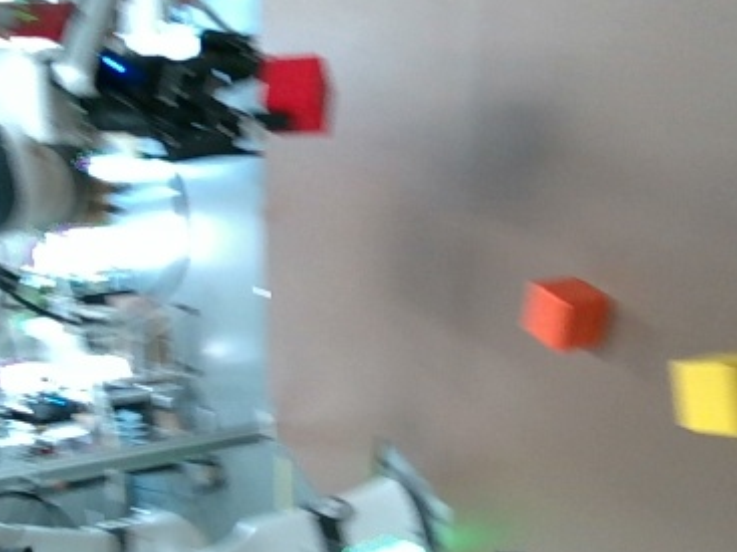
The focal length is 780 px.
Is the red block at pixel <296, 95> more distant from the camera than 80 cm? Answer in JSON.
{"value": false}

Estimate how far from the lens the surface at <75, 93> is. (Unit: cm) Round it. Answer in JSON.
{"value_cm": 59}

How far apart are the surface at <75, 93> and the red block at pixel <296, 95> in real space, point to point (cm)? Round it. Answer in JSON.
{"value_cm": 17}

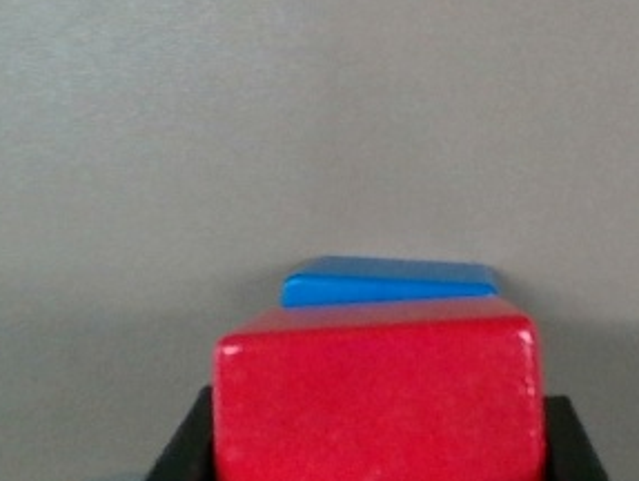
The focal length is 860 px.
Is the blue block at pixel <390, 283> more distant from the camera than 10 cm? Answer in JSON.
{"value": true}

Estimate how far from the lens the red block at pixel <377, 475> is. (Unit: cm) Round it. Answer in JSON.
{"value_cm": 14}

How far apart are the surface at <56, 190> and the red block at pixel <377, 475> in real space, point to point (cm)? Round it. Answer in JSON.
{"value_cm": 15}

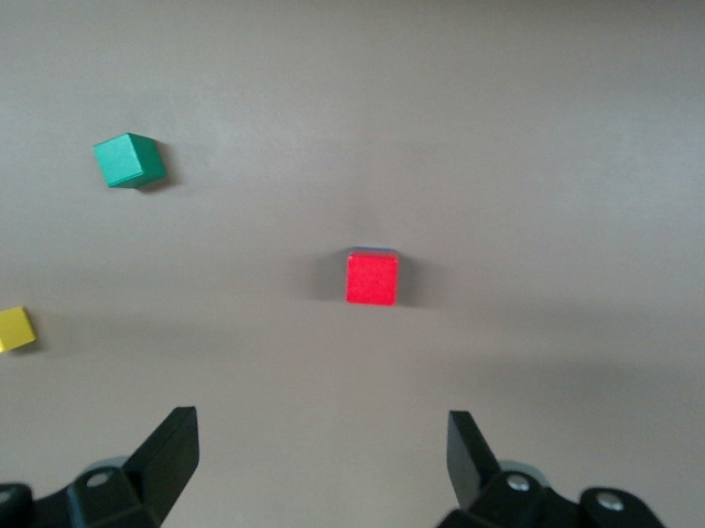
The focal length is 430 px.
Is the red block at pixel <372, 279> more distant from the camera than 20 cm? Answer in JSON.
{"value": true}

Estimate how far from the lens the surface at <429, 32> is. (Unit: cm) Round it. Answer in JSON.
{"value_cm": 47}

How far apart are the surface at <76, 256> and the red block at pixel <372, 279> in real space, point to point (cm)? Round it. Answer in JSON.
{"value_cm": 41}

